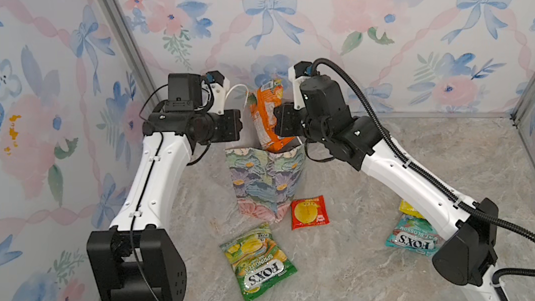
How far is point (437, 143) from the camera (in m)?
1.159
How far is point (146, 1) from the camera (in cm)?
96.6
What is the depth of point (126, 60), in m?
1.059
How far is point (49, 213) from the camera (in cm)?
74.4
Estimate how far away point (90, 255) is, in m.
0.452
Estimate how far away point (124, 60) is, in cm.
106.1
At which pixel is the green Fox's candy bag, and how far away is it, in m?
(260, 264), 0.882 m
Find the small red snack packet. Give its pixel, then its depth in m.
(307, 213), 0.989 m
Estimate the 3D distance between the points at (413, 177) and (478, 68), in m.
0.719
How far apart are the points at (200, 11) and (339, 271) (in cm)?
76.1
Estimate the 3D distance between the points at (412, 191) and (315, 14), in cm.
62.6
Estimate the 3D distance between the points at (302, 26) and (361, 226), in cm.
56.5
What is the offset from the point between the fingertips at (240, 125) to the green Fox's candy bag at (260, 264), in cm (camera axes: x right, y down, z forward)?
4.4, 32.9, 0.9
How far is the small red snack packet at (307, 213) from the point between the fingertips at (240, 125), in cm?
29.5
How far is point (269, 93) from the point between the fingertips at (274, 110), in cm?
3.9
